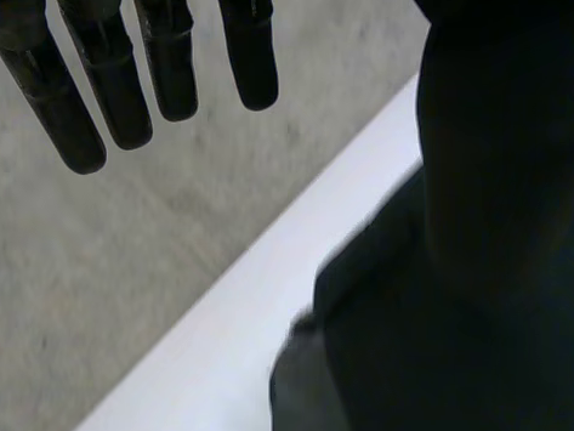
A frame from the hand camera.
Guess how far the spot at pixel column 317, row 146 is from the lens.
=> That's 70.7 cm.
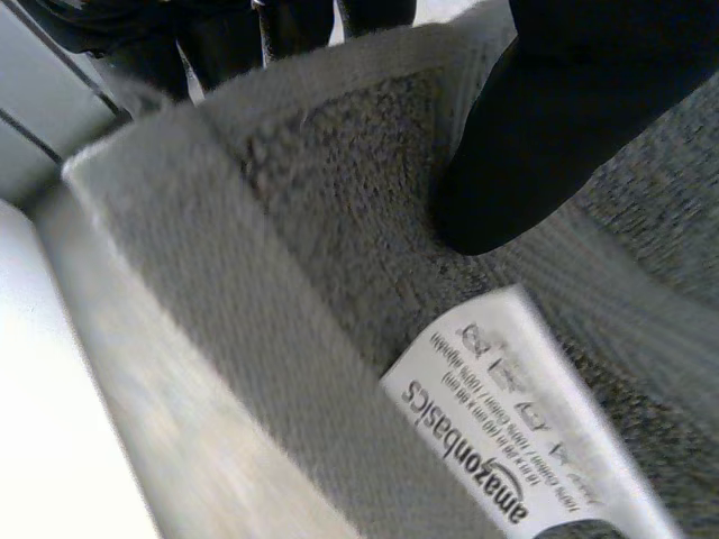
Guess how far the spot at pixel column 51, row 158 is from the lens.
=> That's 110.7 cm.
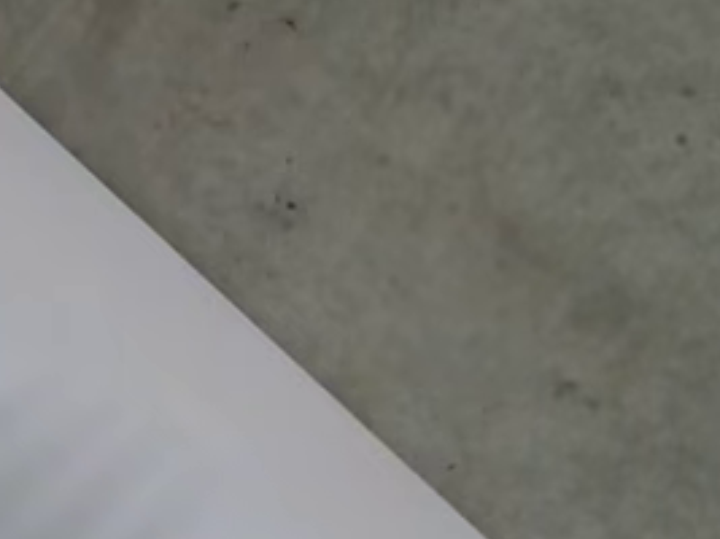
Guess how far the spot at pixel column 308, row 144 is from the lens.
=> That's 68.6 cm.
